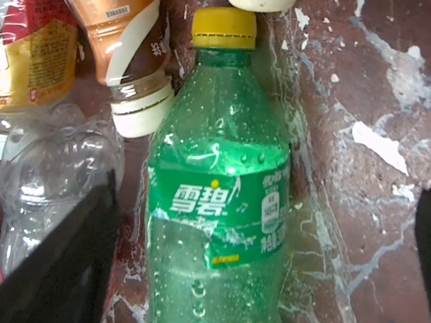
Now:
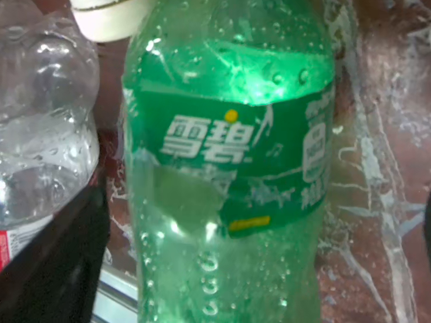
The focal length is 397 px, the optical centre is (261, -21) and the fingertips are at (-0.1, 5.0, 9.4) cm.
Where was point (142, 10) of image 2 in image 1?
[161, 114]
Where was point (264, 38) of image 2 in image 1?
[236, 133]
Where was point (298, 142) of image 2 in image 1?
[258, 203]
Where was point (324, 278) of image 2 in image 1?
out of view
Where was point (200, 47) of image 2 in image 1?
[198, 138]
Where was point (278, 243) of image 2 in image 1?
[245, 276]
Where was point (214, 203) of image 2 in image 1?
[202, 244]
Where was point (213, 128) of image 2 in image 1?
[203, 192]
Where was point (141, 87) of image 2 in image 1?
[159, 166]
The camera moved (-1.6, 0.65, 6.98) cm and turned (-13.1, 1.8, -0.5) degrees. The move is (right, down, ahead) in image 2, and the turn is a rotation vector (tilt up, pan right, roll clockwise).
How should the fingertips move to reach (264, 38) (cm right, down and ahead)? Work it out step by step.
Match in image 1: (236, 133)
Lens distortion: small
Corrected for the turn = (236, 133) rotated by (13.1, -1.8, 0.5) degrees = (224, 35)
Parallax in x = 224 - 264 = -40 px
Pixels from centre = 224 - 261 = -37 px
Depth = (focal length * move right - pixels from centre * move ahead) / parallax = (397 * (-1.6) - (-37) * 6.98) / (-40) = (-635.2 - (-258.26)) / (-40) = -376.94 / (-40) = 9.4 cm
Right of the camera = (x - centre x) * depth / focal length = (264 - 261) * 9.4 / 397 = 0.1 cm
Down from the camera = (y - centre y) * depth / focal length = (38 - (-21)) * 9.4 / 397 = 1.4 cm
Offset = (right, down, depth) - fingertips = (0.1, 1.4, 9.4) - (-0.1, 5.0, 9.4) = (0.2, -3.6, 0.0) cm
Would closing now pinch that exact spot? no
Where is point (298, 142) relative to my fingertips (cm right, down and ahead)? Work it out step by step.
Match in image 1: (258, 203)
Lens distortion: small
Corrected for the turn = (258, 203) rotated by (13.1, -1.8, 0.5) degrees = (245, 95)
Parallax in x = 245 - 298 = -53 px
Pixels from centre = 245 - 261 = -16 px
Depth = (focal length * move right - pixels from centre * move ahead) / parallax = (397 * (-1.6) - (-16) * 6.98) / (-53) = (-635.2 - (-111.68)) / (-53) = -523.52 / (-53) = 9.9 cm
Right of the camera: about 0.9 cm
Down from the camera: about 3.8 cm
Offset = (right, down, depth) - fingertips = (0.9, 3.8, 9.9) - (-0.1, 5.0, 9.4) = (1.0, -1.2, 0.5) cm
Would closing now pinch that exact spot? maybe
